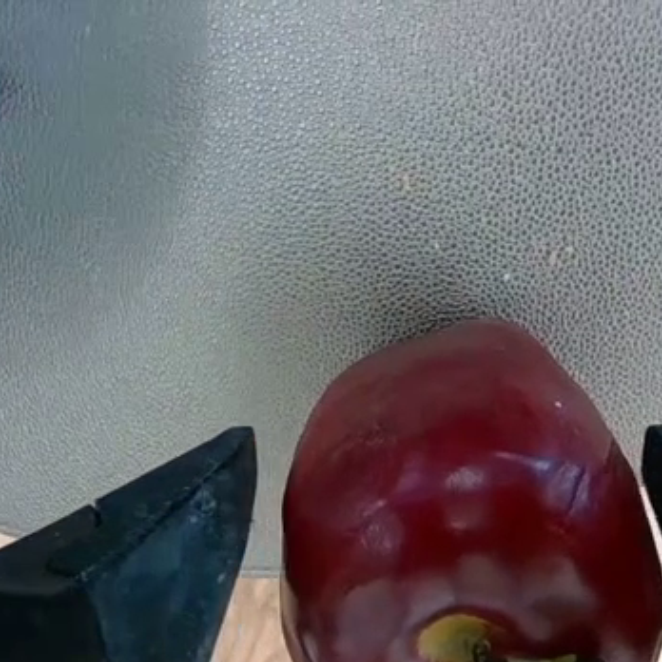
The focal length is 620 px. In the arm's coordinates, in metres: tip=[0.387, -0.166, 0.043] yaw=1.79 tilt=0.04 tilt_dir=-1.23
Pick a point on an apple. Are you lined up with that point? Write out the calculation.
Apple: at (470, 499)
Where the gripper would land: (452, 455)
Gap right in the picture ≈ 0.001 m
Gap up in the picture ≈ 0.009 m, after correcting for the viewing angle (in raw pixels, the point is below the landing spot)
Picture right, in the arm's axes = (cos(yaw), sin(yaw)) = (cos(1.79), sin(1.79)) = (-0.217, 0.976)
Picture up, in the arm's axes = (-sin(yaw), cos(yaw)) = (-0.976, -0.217)
Move = gap right * picture right + gap up * picture up = 0.001 * (-0.217, 0.976) + 0.009 * (-0.976, -0.217) = (-0.009, -0.001) m
Target = tip + move = (0.387, -0.166) + (-0.009, -0.001) = (0.378, -0.167) m
Distance to move = sqrt((-0.009)^2 + (-0.001)^2) = 0.009 m
Lined up (within 0.02 m)? 0.009 < 0.02, so yes
